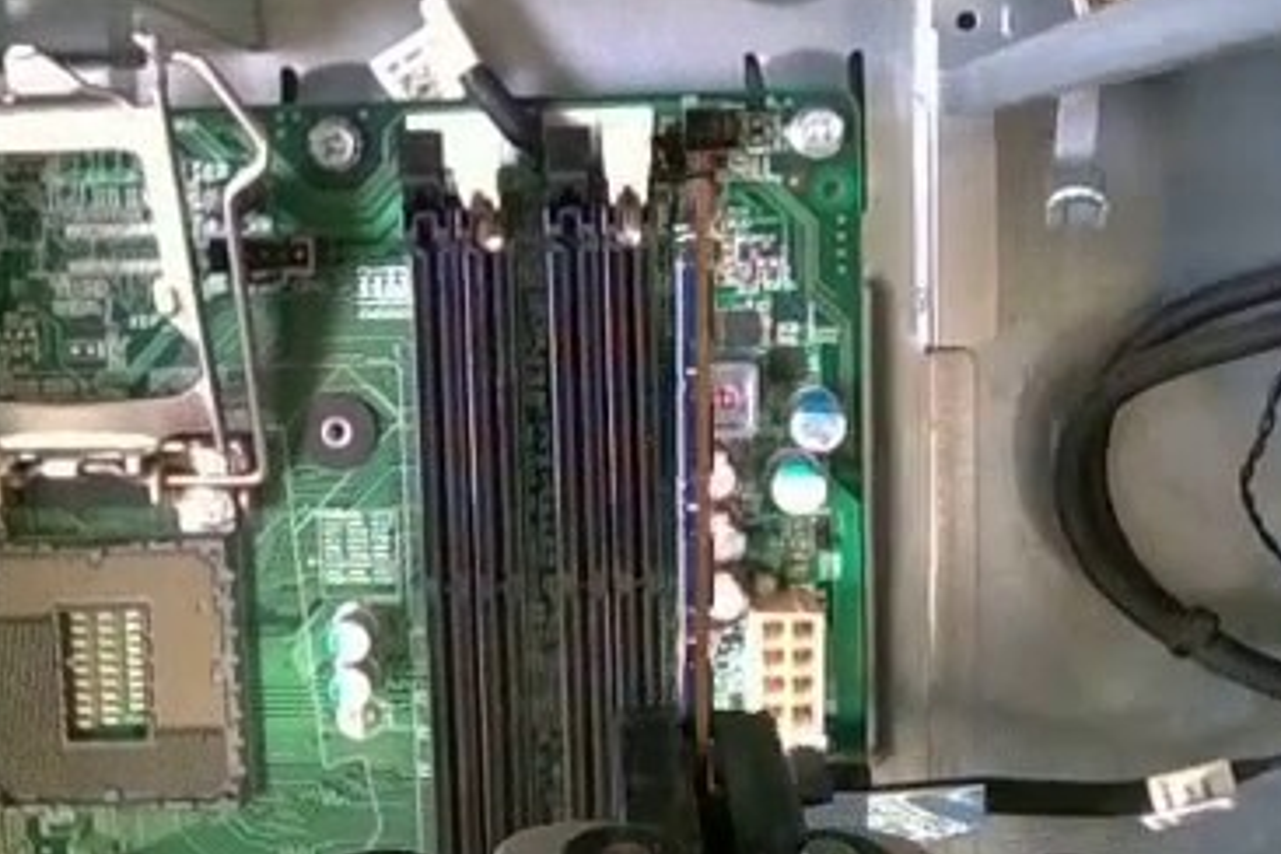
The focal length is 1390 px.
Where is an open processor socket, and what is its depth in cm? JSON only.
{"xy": [106, 677], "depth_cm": 21.5}
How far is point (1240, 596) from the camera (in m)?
0.23
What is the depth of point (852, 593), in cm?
21.4
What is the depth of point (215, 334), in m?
0.21
